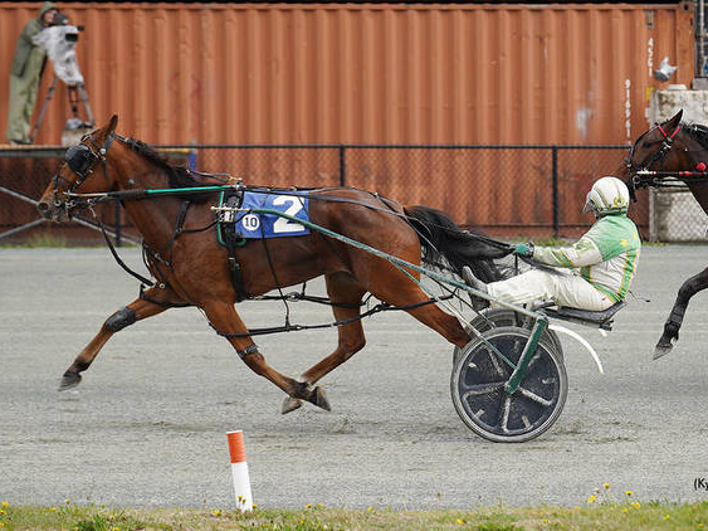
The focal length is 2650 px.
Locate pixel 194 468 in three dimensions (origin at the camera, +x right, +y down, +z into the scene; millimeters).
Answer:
(-836, 1063, 13849)

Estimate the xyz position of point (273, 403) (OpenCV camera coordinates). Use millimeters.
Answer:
(-539, 922, 17733)

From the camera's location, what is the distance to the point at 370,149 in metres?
41.0

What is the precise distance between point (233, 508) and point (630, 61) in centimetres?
3077

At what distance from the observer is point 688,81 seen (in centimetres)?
4227

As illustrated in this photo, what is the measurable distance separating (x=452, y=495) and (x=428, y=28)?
29.8 m

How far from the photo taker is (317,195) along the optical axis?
52.0 ft

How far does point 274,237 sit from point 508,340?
1.68 metres

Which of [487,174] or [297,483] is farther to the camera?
[487,174]

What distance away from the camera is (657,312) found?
90.5 ft

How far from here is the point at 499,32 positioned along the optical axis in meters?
42.0

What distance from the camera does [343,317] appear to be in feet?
54.4

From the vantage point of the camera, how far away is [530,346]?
48.2ft

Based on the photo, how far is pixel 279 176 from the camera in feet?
136

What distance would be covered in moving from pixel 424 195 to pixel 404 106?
155 cm

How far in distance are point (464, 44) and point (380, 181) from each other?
2.70 metres

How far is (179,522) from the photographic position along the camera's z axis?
36.5 ft

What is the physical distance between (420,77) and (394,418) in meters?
25.8

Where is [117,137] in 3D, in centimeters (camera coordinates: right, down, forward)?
(-147, -80, 1651)

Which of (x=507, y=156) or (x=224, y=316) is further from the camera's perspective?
(x=507, y=156)

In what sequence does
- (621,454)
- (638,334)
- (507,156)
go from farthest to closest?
(507,156), (638,334), (621,454)

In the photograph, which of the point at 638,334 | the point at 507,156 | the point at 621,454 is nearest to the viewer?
the point at 621,454

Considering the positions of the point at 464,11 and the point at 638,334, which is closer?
the point at 638,334
